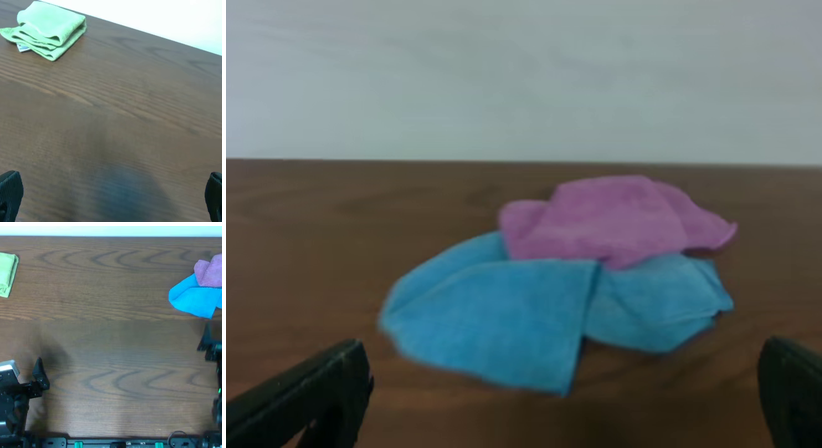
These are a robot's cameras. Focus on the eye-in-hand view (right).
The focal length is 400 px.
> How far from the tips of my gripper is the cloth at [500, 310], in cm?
22.7
